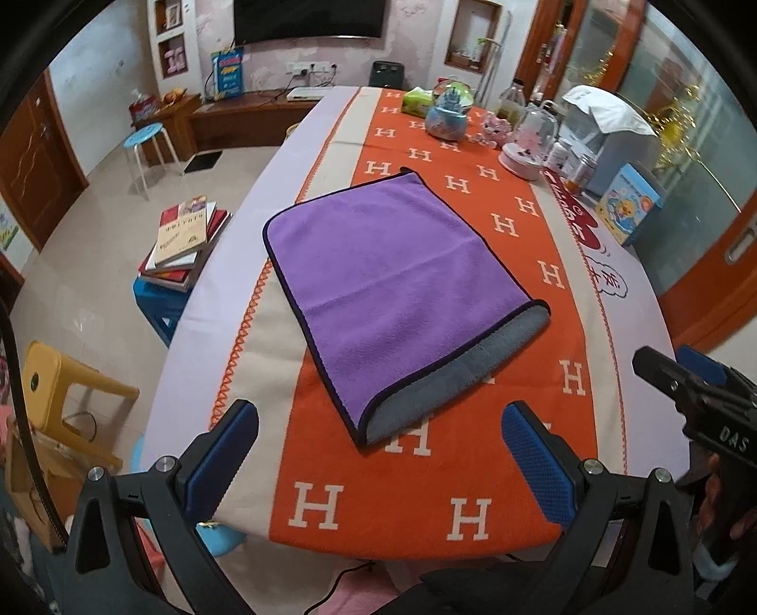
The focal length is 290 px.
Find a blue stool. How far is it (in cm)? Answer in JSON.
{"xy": [161, 306], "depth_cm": 63.4}
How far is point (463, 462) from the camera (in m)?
0.260
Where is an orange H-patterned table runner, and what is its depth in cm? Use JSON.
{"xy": [443, 489], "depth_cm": 24.5}
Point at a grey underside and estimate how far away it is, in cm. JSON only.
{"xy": [403, 408], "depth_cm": 26.6}
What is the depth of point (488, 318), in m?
0.339
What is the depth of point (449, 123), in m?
0.544
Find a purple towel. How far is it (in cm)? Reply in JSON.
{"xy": [403, 302], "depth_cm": 33.8}
